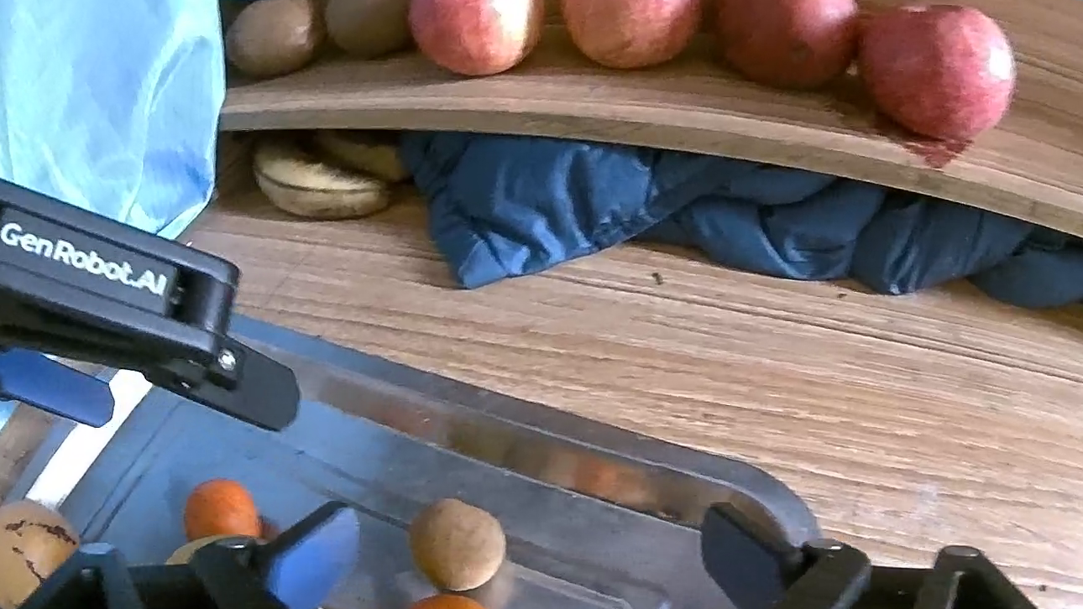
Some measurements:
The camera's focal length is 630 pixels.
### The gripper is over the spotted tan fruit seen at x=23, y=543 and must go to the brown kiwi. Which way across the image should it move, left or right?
Right.

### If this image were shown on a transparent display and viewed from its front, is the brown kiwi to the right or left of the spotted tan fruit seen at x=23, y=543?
Right.

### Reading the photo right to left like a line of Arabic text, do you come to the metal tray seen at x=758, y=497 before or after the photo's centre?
Before.

